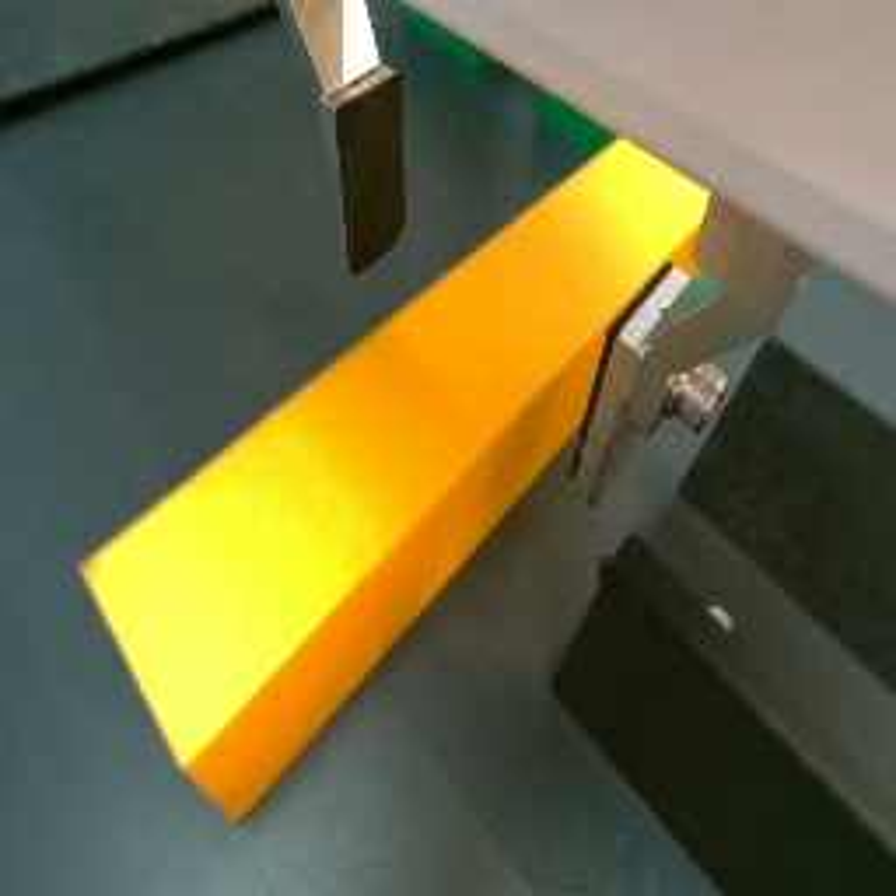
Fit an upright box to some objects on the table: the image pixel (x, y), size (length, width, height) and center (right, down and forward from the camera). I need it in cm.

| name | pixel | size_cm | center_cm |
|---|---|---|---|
| yellow rectangular block | [243, 607] | [18.0, 3.9, 3.8] | [0.8, -0.8, 15.0] |

